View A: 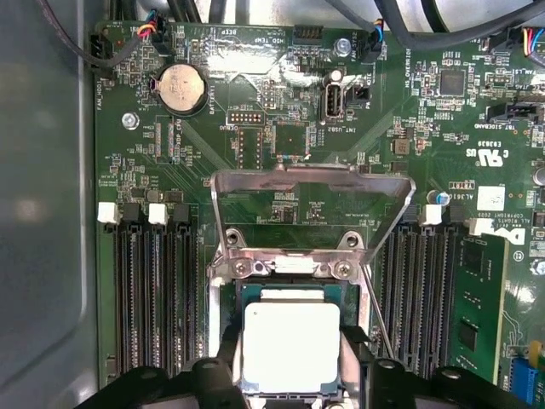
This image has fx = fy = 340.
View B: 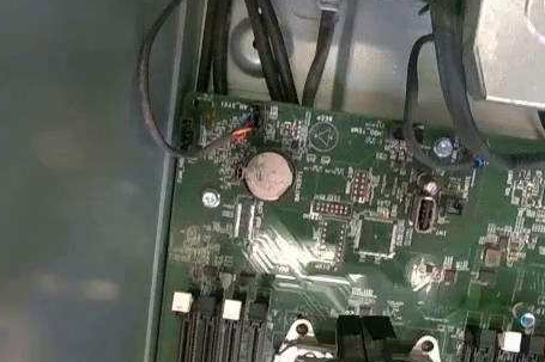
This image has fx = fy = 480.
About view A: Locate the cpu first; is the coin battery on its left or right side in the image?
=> left
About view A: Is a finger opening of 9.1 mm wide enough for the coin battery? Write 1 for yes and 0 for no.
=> 0
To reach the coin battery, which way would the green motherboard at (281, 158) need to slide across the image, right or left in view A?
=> left
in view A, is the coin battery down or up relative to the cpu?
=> up
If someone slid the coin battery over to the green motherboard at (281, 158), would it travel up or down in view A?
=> down
